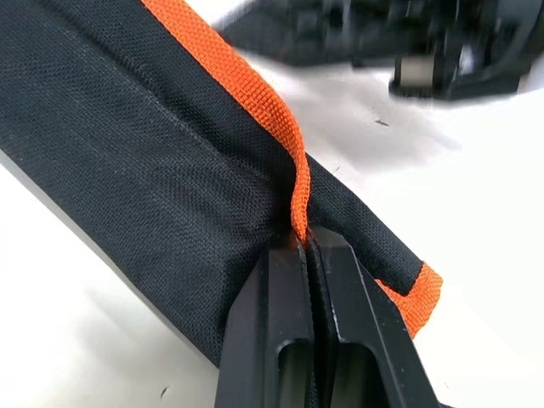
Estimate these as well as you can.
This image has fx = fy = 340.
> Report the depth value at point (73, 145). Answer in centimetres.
9.3 cm
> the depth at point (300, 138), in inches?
4.0 in
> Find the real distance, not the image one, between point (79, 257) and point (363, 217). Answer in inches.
3.3 in
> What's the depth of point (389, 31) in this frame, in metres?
0.109 m
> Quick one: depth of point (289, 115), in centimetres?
10.1 cm
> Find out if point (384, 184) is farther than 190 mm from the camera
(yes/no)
no
